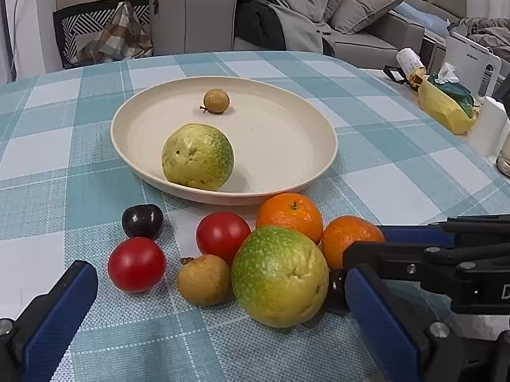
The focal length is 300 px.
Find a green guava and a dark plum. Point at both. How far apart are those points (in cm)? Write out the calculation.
Green guava: at (197, 158), depth ≈ 18.2 cm
Dark plum: at (142, 221), depth ≈ 17.2 cm
Offset across the image ≈ 5.0 cm
Depth offset = 18.2 - 17.2 = 1.0 cm
Total distance = √(offset across the image² + depth offset²) = √(5.0² + 1.0²) = 5.1 cm
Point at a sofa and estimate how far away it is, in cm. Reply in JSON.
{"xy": [364, 47], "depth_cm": 116.4}
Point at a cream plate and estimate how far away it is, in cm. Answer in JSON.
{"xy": [277, 143], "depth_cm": 27.4}
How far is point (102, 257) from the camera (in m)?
0.17
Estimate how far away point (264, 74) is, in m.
0.42
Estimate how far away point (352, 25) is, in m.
1.24
